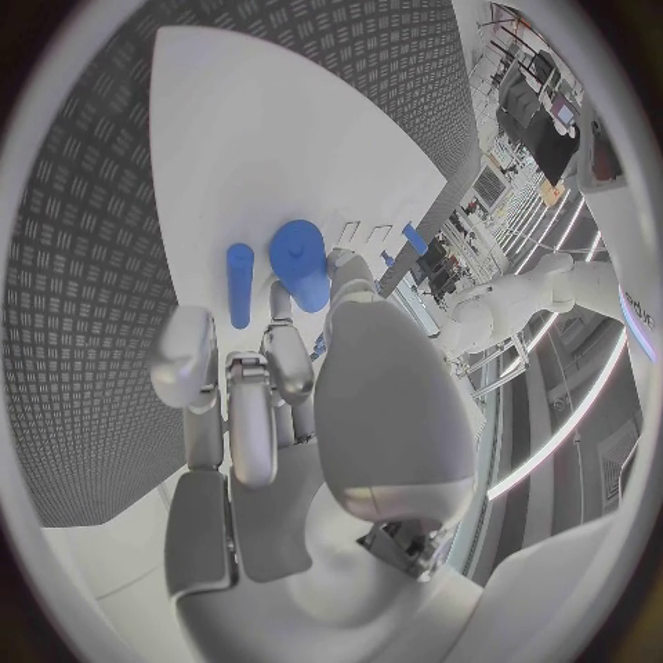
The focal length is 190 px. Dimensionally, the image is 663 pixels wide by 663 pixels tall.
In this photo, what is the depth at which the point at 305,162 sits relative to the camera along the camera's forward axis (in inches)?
3.20

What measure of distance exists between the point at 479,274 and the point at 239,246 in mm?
1494

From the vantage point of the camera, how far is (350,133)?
0.083 m

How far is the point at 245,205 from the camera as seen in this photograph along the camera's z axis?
0.251ft

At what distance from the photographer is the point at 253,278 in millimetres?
116

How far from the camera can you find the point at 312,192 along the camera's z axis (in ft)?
0.327

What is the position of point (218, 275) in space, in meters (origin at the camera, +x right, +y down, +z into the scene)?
(-0.060, -0.025, 0.093)

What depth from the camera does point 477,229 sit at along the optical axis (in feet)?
6.880

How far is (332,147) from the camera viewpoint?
0.084 m

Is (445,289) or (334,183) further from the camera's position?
(445,289)

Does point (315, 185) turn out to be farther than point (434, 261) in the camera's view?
No

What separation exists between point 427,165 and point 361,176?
12.2cm

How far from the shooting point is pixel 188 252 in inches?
2.76

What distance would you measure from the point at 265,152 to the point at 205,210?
3.3 cm

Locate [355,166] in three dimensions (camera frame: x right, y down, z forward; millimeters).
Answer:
(20, -88, 105)

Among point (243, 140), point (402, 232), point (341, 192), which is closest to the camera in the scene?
point (243, 140)

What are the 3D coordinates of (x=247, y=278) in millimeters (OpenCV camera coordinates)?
(-41, -22, 91)

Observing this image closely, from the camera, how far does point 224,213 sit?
72mm

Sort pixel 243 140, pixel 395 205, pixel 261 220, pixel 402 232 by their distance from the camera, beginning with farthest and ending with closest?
pixel 402 232
pixel 395 205
pixel 261 220
pixel 243 140

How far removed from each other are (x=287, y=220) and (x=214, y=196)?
1.86 inches

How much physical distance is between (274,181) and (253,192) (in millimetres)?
11

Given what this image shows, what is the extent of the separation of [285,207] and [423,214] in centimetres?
28.8

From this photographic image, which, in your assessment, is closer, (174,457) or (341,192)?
(341,192)
